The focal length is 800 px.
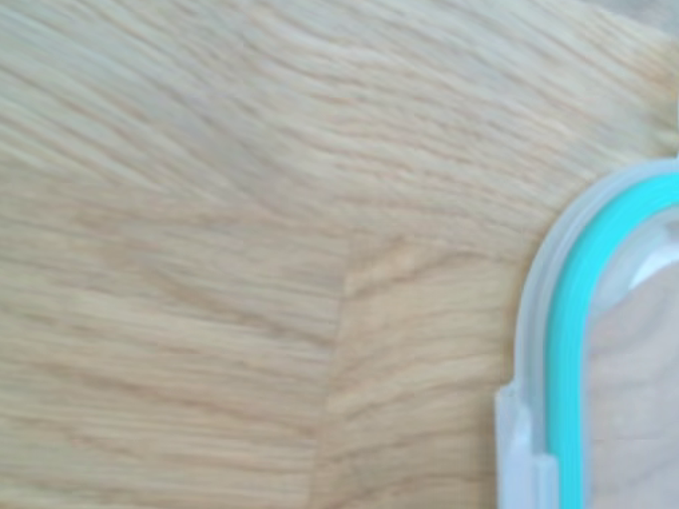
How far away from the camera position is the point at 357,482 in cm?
13.6

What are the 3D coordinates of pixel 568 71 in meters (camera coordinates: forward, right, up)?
(0.154, 0.044, 0.035)

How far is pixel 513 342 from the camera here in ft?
0.490

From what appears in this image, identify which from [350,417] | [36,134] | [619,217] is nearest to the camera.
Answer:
[36,134]

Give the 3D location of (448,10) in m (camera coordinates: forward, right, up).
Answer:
(0.143, 0.019, 0.043)

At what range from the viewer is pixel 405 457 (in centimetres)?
14.0

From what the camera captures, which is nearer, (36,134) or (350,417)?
(36,134)

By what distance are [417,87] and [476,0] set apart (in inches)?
0.81

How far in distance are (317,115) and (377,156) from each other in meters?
0.013

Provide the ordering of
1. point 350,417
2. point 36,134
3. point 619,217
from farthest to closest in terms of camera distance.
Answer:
point 619,217 > point 350,417 > point 36,134

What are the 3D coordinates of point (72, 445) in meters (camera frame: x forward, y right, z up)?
(0.116, -0.038, -0.028)

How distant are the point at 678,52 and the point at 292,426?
110 millimetres

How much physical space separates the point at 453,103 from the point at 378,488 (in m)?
0.069

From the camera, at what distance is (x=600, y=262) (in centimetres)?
15.5

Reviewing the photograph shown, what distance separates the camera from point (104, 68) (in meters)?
0.118

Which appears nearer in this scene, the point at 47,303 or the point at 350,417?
the point at 47,303

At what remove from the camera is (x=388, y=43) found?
0.138 metres

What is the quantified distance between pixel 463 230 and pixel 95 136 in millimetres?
65

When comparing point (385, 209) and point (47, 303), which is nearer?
point (47, 303)

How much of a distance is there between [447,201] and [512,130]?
20 millimetres

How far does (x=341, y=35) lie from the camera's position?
134 mm

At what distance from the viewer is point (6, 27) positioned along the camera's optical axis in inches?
4.42

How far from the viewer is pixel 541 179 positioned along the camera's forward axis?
0.498 feet
